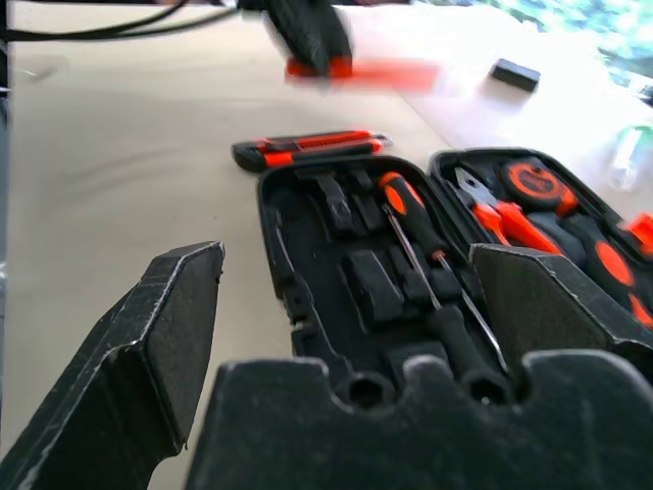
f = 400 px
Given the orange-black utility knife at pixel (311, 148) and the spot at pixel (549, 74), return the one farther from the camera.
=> the spot at pixel (549, 74)
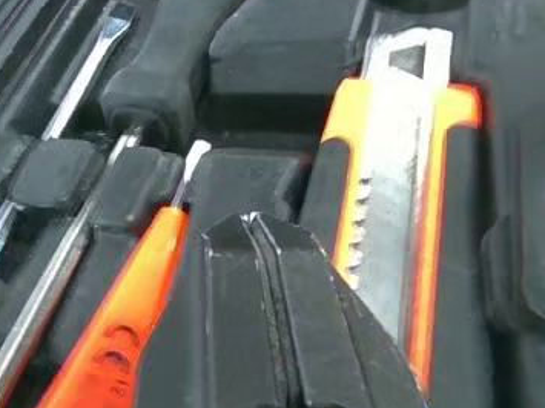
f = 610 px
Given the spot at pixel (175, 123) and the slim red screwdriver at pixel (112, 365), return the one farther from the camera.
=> the spot at pixel (175, 123)
